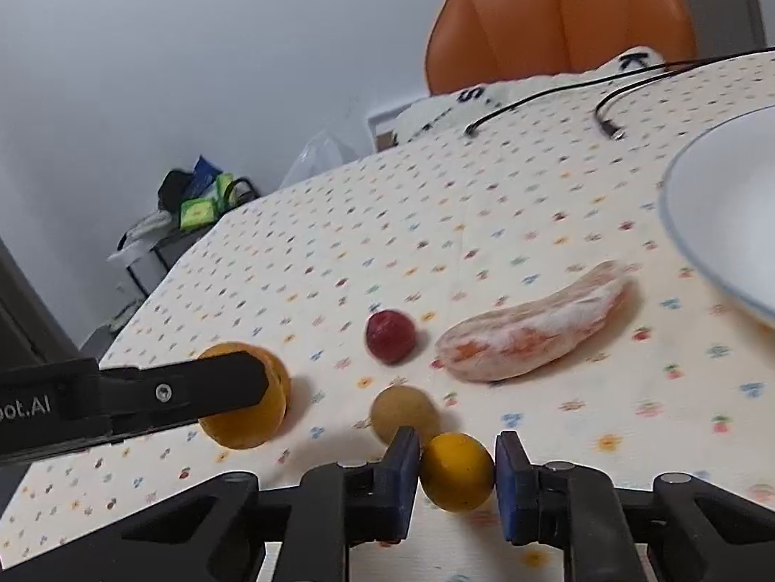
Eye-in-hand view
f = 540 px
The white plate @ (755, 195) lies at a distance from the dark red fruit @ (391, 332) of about nineteen centimetres.
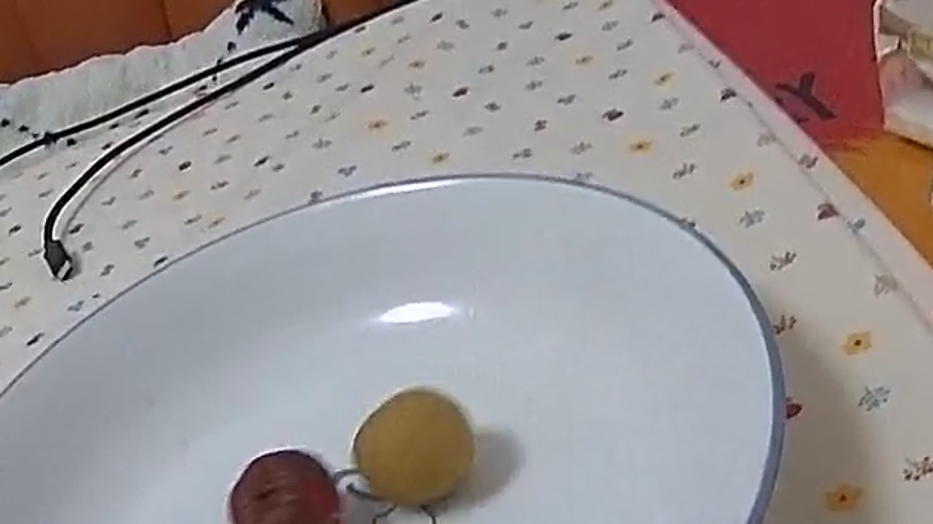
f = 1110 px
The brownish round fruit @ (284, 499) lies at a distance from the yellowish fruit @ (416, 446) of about three centimetres.
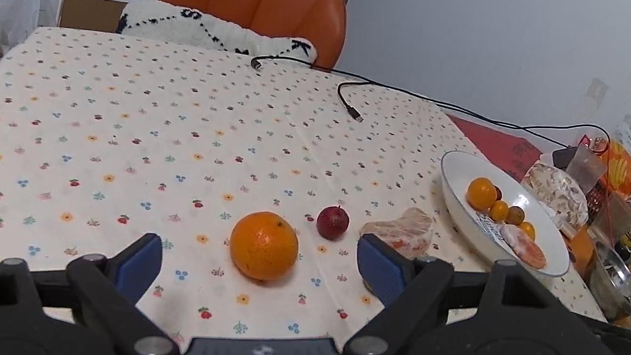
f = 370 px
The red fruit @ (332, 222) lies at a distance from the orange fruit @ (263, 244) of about eight centimetres.
